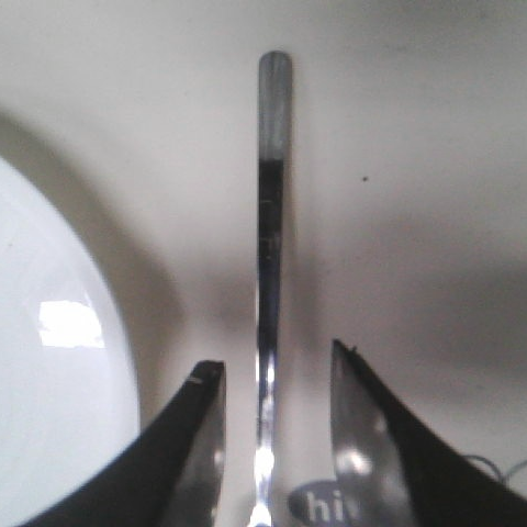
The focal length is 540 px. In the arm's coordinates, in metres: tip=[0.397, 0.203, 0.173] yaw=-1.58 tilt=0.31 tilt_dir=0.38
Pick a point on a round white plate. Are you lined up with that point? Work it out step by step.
Round white plate: at (31, 394)
Spot straight below the gripper: (303, 341)
Offset right in the image ≈ -0.087 m
Offset up in the image ≈ -0.015 m
Image right, in the arm's axes = (cos(yaw), sin(yaw)) = (cos(-1.58), sin(-1.58)) = (-0.009, -1.000)
Image up, in the arm's axes = (-sin(yaw), cos(yaw)) = (1.000, -0.009)
Move = offset right × image right + offset up × image up = -0.087 × (-0.009, -1.000) + (-0.015) × (1.000, -0.009) = (-0.014, 0.087) m
Target = tip + move = (0.397, 0.203) + (-0.014, 0.087) = (0.383, 0.290) m
Distance to move = √((-0.014)² + 0.087²) = 0.088 m
Lined up (within 0.02 m)? 0.088 ≥ 0.02, so no
